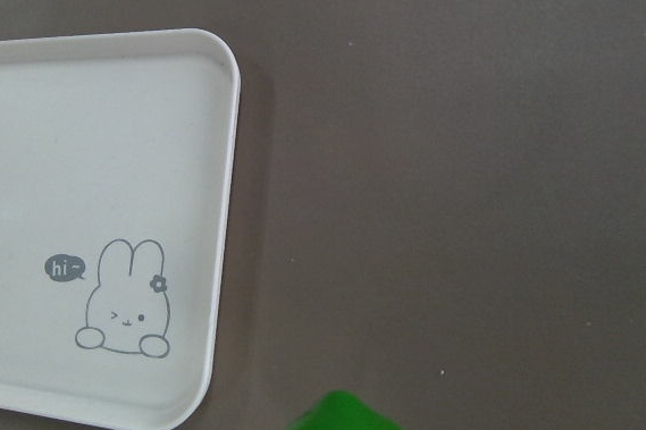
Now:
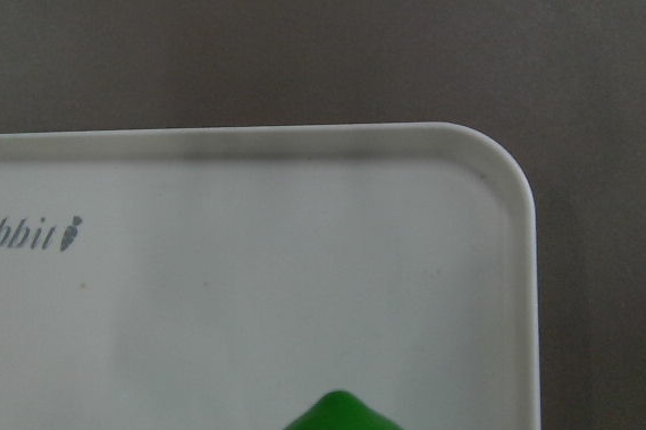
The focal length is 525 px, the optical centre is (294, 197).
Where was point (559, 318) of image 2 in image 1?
[256, 149]
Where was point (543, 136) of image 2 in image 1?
[261, 38]
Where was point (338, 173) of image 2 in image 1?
[140, 66]
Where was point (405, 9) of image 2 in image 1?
out of view
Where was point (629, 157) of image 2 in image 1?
[307, 49]
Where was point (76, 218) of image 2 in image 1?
out of view
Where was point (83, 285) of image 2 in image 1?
out of view
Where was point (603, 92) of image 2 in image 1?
[298, 8]
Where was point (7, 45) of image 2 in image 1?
out of view
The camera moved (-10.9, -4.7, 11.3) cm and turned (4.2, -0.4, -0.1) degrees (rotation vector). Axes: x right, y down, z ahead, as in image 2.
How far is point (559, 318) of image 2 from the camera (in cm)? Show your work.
In image 1: (256, 149)
Lens distortion: small
Corrected for the turn = (256, 149) rotated by (-4.2, 0.4, 0.1) degrees = (260, 188)
Disparity in x = 260 - 559 = -299 px
Pixels from centre = 260 - 294 = -34 px
Depth = (focal length * move right - pixels from centre * move ahead) / disparity = (525 * (-10.9) - (-34) * 11.3) / (-299) = (-5722.5 - (-384.2)) / (-299) = -5338.3 / (-299) = 17.9 cm
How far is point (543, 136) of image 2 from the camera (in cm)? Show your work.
In image 1: (261, 38)
Lens distortion: small
Corrected for the turn = (261, 38) rotated by (-4.2, 0.4, 0.1) degrees = (266, 79)
Disparity in x = 266 - 543 = -277 px
Pixels from centre = 266 - 294 = -28 px
Depth = (focal length * move right - pixels from centre * move ahead) / disparity = (525 * (-10.9) - (-28) * 11.3) / (-277) = (-5722.5 - (-316.4)) / (-277) = -5406.1 / (-277) = 19.5 cm
